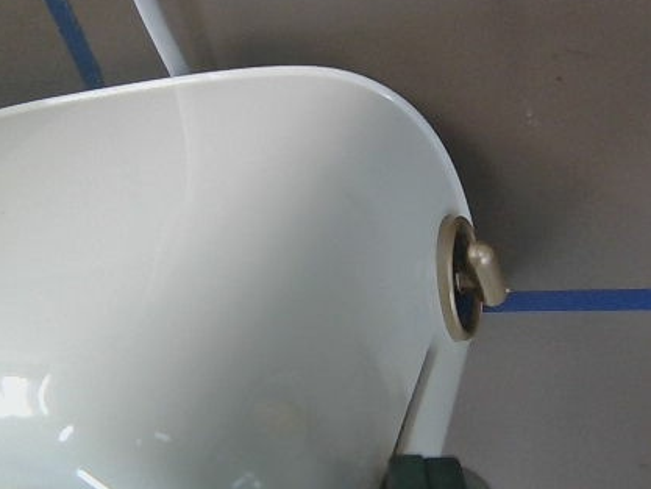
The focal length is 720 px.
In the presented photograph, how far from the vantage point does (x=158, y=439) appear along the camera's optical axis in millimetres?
135

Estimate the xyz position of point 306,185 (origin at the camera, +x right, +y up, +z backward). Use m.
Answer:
(-0.005, 0.015, -0.179)

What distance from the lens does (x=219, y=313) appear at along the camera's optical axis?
15.0cm

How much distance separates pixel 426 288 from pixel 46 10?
0.18 meters

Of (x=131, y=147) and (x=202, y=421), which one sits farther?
(x=131, y=147)

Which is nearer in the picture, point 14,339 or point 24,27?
point 14,339

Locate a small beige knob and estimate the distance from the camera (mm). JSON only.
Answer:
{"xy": [469, 274], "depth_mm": 219}

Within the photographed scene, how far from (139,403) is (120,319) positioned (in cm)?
1.8

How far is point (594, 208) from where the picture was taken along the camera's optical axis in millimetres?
243

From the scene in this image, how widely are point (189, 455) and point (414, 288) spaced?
0.08m

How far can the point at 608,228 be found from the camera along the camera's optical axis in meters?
0.25

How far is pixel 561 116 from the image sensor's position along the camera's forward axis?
0.749 feet

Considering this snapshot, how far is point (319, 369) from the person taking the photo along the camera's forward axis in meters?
0.16

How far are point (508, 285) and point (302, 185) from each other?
126 millimetres

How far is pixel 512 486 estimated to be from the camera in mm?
343

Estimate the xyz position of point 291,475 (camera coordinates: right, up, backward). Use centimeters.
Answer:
(-0.7, -4.7, -14.8)

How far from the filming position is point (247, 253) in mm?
161

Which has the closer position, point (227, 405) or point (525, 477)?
point (227, 405)
